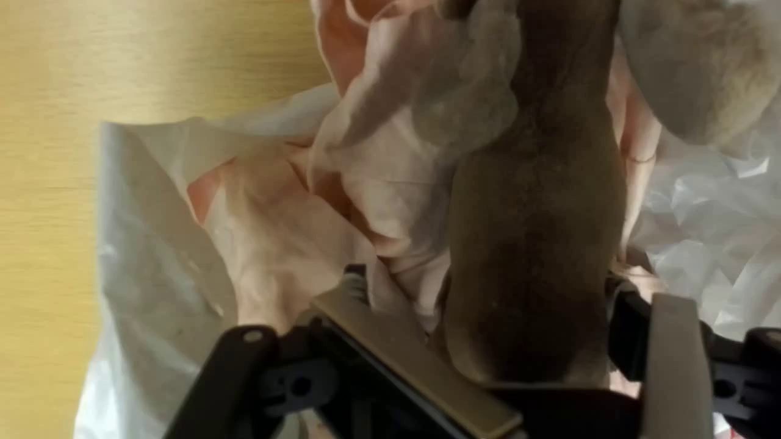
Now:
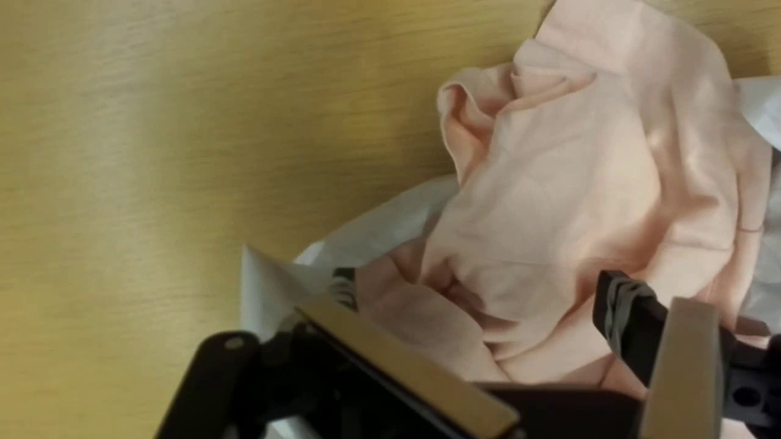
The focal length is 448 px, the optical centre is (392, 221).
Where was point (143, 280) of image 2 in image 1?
[60, 168]
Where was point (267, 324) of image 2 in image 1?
[117, 215]
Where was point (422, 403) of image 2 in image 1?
on the gripper
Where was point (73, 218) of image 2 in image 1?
out of view
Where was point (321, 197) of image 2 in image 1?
[223, 93]
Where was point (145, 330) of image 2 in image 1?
[70, 218]
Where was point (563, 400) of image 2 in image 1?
on the gripper
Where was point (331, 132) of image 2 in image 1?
[227, 19]
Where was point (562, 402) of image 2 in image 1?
on the gripper
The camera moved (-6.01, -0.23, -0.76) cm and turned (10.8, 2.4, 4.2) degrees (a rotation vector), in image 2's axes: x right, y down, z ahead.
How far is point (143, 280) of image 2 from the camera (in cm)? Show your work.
Match in image 1: (60, 168)
Lens distortion: small
Without the rotation = (60, 168) rotated by (-10.8, -2.4, -4.2) degrees = (30, 278)
Parallax in x = 30 - 143 = -113 px
Pixels from centre = 30 - 392 = -362 px
Depth = (focal length * move right - pixels from centre * move ahead) / parallax = (448 * (-6.01) - (-362) * (-0.76)) / (-113) = (-2692.48 - 275.12) / (-113) = -2967.6 / (-113) = 26.3 cm
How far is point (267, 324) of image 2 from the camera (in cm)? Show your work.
Match in image 1: (117, 215)
Lens distortion: small
Without the rotation = (117, 215) rotated by (-10.8, -2.4, -4.2) degrees = (88, 323)
Parallax in x = 88 - 267 = -179 px
Pixels from centre = 88 - 392 = -304 px
Depth = (focal length * move right - pixels from centre * move ahead) / parallax = (448 * (-6.01) - (-304) * (-0.76)) / (-179) = (-2692.48 - 231.04) / (-179) = -2923.52 / (-179) = 16.3 cm
